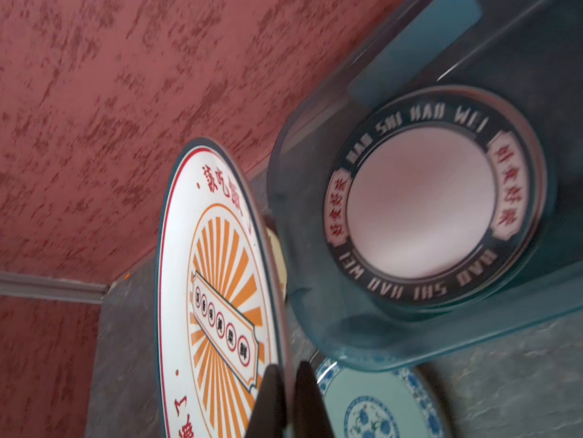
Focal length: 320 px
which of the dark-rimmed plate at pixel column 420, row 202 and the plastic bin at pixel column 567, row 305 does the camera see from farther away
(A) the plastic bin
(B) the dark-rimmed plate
B
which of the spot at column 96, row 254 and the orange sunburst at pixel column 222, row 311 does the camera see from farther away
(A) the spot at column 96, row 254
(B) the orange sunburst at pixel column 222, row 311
A
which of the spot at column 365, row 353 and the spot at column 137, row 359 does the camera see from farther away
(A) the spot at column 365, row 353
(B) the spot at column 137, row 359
B
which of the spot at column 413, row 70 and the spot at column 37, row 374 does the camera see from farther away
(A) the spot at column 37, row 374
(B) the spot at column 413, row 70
A
